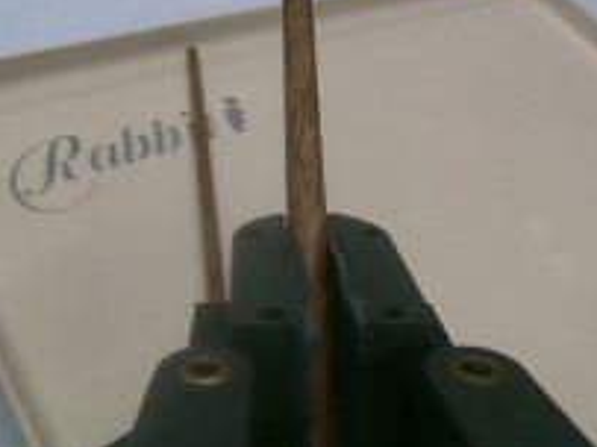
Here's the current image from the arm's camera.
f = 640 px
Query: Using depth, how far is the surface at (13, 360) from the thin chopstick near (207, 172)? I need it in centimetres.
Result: Looks like 9.9 centimetres.
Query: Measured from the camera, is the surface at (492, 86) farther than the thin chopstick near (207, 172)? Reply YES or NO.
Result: YES
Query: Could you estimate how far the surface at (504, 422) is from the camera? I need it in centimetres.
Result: 6.5 centimetres, roughly.
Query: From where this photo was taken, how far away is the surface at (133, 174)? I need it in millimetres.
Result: I'd say 230 millimetres.
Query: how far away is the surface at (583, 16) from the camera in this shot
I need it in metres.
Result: Maybe 0.395 metres.
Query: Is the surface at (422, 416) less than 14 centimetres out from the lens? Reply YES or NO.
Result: YES
